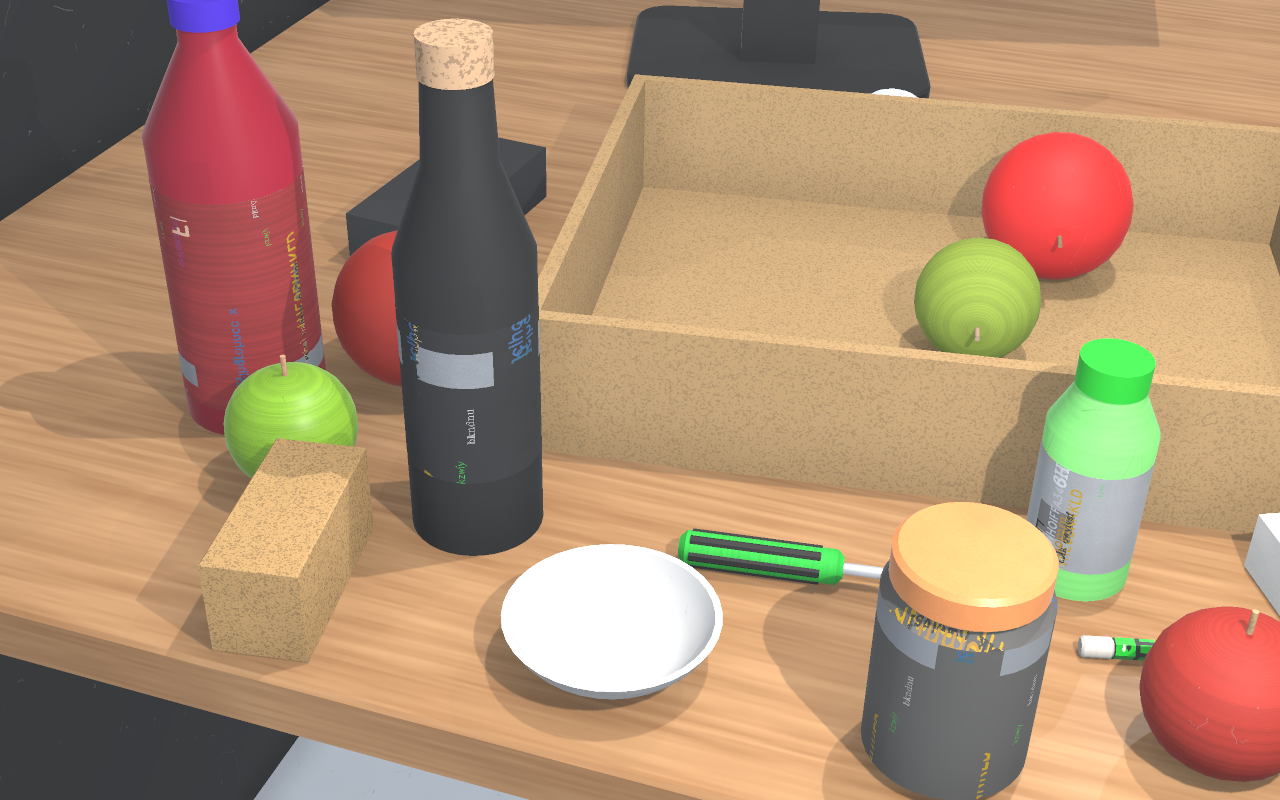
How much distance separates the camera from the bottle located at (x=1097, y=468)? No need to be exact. 648 mm
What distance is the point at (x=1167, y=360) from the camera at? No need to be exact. 846 mm
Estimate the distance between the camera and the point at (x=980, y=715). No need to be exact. 559 mm
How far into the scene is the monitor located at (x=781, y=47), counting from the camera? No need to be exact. 1167 mm
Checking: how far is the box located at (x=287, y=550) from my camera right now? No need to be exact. 634 mm
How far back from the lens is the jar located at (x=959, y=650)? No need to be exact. 543 mm
